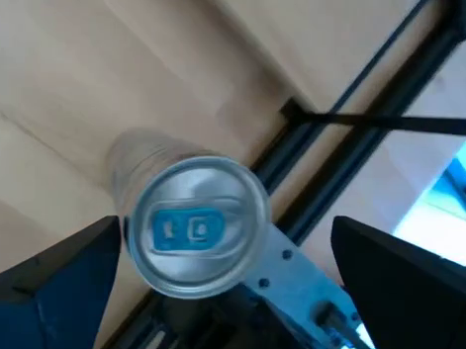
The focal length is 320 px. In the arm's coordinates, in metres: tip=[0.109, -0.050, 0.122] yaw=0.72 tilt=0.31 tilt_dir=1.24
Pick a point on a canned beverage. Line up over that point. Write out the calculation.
Canned beverage: pixel (189, 196)
Where the gripper would land: (226, 229)
Gap right in the image ≈ -0.012 m
Gap up in the image ≈ 0.012 m
Image right, in the arm's axes = (cos(yaw), sin(yaw)) = (cos(0.72), sin(0.72)) = (0.752, 0.659)
Image up, in the arm's axes = (-sin(yaw), cos(yaw)) = (-0.659, 0.752)
Move = gap right · image right + gap up · image up = -0.012 · (0.752, 0.659) + 0.012 · (-0.659, 0.752) = (-0.017, 0.001) m
Target = tip + move = (0.109, -0.050) + (-0.017, 0.001) = (0.092, -0.049) m
Length of the move = √((-0.017)² + 0.001²) = 0.017 m
Already lined up (within 0.02 m)? 0.017 < 0.02, so yes
